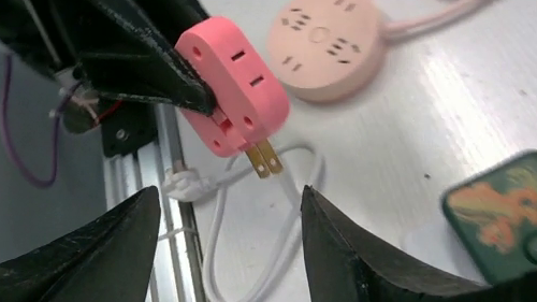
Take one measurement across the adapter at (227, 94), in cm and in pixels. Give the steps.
Physical size ≈ 7.1 cm
Edges: (183, 33), (276, 160)
Apparent size = sqrt((276 - 183)^2 + (160 - 33)^2) = 157 px
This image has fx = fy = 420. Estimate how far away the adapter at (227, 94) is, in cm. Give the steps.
Depth = focal length * physical size / apparent size = 420 * 7.1 / 157 = 19.0 cm
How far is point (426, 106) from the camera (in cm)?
32.2
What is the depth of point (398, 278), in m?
0.071
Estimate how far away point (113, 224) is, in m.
0.105
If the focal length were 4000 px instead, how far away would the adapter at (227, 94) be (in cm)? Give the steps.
Depth = focal length * physical size / apparent size = 4000 * 7.1 / 157 = 180.9 cm
